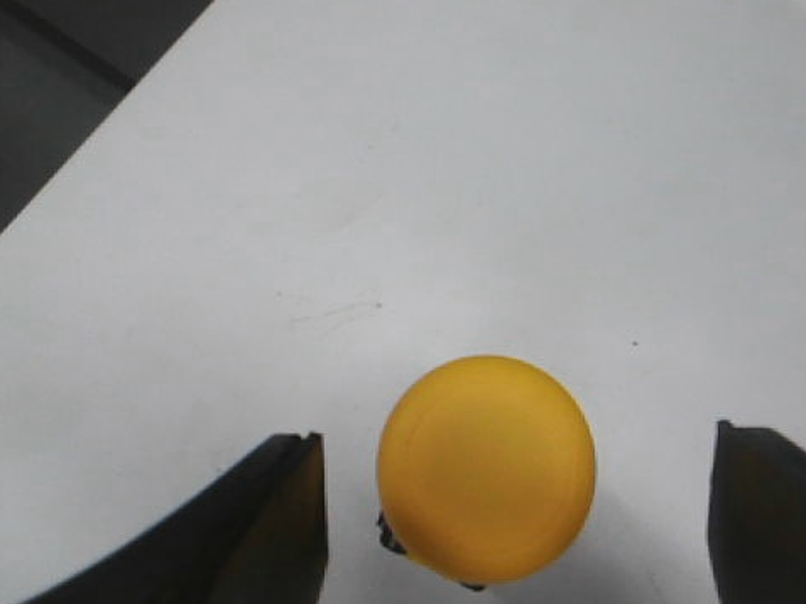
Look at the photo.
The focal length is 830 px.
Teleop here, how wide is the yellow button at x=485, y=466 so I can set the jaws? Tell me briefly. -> Close to 38 millimetres.
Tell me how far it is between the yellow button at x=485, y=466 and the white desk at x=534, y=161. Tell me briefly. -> 121 millimetres
